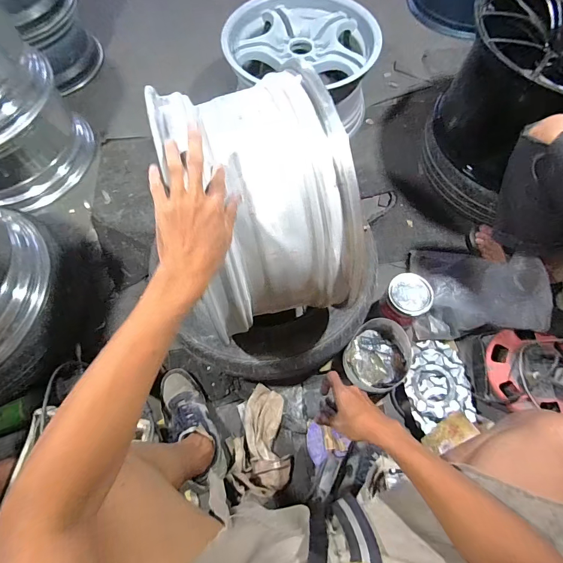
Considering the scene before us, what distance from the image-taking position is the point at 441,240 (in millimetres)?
990

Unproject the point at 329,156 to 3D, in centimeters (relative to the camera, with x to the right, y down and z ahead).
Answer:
(6.5, -17.0, 46.4)

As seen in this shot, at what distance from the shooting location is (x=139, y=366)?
0.32m

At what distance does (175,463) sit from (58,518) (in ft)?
0.98

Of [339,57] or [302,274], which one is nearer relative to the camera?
[302,274]

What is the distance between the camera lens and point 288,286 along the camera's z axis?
530 mm

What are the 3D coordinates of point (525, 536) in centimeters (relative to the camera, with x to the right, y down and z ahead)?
(26.4, 27.6, 36.9)

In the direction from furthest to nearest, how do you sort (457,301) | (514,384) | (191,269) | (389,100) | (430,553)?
(389,100) > (457,301) > (514,384) > (430,553) > (191,269)

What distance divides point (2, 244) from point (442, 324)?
1.01 meters

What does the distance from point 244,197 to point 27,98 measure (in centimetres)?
91.6

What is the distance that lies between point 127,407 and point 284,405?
1.815ft

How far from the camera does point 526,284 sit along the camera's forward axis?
30.86 inches

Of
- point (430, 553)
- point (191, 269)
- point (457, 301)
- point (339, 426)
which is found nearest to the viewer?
point (191, 269)

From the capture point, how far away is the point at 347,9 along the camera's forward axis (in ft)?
3.44

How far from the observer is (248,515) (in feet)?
1.65

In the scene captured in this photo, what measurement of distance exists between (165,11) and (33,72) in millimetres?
986

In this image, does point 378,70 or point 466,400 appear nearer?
point 466,400

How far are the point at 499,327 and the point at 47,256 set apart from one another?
3.518ft

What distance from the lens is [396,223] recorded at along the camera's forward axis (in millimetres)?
1009

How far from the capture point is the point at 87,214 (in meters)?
1.06

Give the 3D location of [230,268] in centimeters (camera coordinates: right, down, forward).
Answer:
(-7.0, -1.9, 47.2)

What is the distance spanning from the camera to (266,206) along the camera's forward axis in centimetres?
47.0
